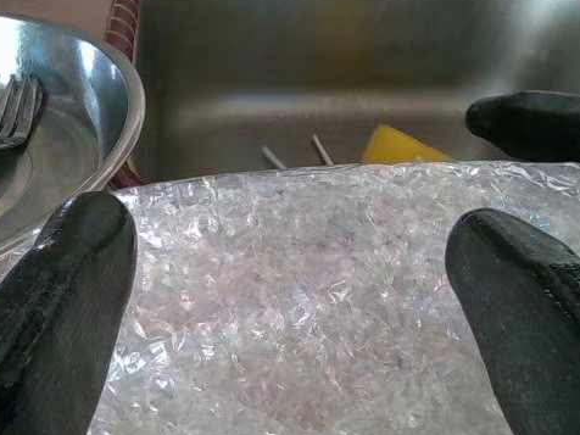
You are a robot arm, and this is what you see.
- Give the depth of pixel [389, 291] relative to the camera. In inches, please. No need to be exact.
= 5
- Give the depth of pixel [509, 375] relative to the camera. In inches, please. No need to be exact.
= 3
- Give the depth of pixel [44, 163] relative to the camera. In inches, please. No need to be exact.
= 7
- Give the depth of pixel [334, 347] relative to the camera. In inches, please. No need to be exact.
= 4
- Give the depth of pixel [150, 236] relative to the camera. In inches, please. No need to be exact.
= 5
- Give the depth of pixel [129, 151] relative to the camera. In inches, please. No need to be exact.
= 6
